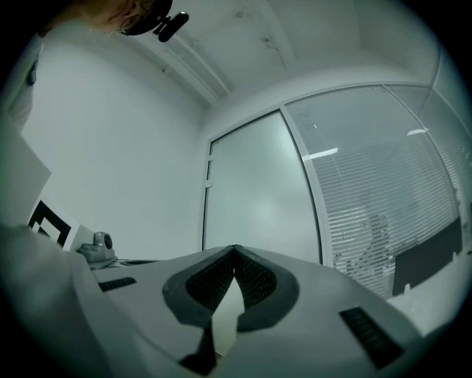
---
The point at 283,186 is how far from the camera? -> The point at 283,186 is at a depth of 73.0cm.
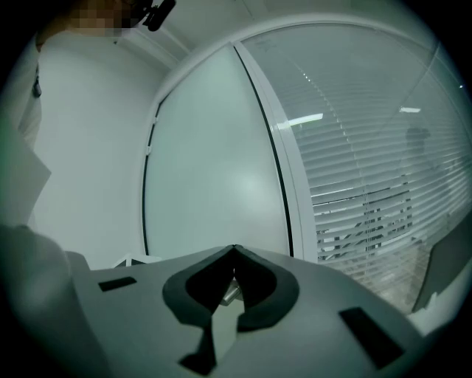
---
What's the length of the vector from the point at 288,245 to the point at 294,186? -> As the crow flies, the point at 288,245 to the point at 294,186 is 16.0cm.
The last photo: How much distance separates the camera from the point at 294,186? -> The camera is separated from the point at 294,186 by 24.6cm.
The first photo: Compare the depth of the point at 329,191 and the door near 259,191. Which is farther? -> Seen from the camera, of the point at 329,191 and the door near 259,191 the further one is the door near 259,191.
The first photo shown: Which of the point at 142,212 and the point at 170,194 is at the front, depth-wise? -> Looking at the point at 142,212 and the point at 170,194, what sits nearer the lens is the point at 142,212.
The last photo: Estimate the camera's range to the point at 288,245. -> The point at 288,245 sits 26.2cm from the camera.
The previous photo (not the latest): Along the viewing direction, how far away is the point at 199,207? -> The point at 199,207 lies at roughly 106.0cm from the camera.
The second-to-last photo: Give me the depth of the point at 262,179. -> Relative to the camera, the point at 262,179 sits at a depth of 83.3cm.
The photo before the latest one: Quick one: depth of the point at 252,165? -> Seen from the camera, the point at 252,165 lies at a depth of 92.2cm.
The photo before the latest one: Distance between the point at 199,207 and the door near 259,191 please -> The distance from the point at 199,207 to the door near 259,191 is 60.7cm.
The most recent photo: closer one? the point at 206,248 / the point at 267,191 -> Comparing the point at 206,248 with the point at 267,191, the nearer to the camera is the point at 267,191.
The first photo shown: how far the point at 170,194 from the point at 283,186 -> The distance separating the point at 170,194 and the point at 283,186 is roughly 103.1cm.
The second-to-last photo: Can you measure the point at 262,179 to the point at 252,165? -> A string stretched from the point at 262,179 to the point at 252,165 would measure 17.0cm.
